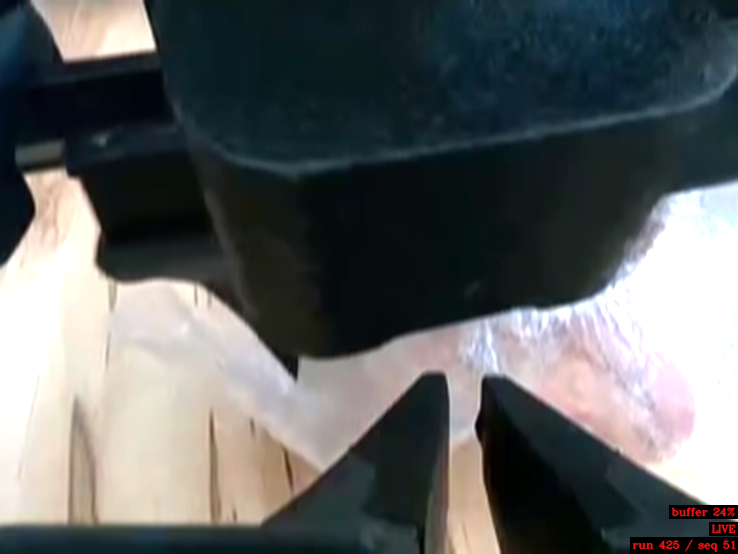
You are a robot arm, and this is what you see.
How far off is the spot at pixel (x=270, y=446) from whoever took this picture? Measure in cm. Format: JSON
{"result_cm": 20}
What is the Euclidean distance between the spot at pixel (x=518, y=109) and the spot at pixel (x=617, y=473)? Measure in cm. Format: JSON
{"result_cm": 4}
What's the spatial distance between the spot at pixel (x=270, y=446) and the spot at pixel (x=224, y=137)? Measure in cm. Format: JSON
{"result_cm": 16}
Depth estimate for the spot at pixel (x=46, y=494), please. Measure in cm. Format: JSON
{"result_cm": 20}
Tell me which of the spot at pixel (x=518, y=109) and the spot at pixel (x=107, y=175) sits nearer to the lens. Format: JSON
{"result": "spot at pixel (x=518, y=109)"}
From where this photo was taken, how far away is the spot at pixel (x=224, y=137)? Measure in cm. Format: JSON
{"result_cm": 6}
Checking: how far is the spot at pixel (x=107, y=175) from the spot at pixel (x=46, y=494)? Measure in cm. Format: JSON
{"result_cm": 13}
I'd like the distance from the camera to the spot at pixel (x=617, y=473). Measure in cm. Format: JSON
{"result_cm": 7}
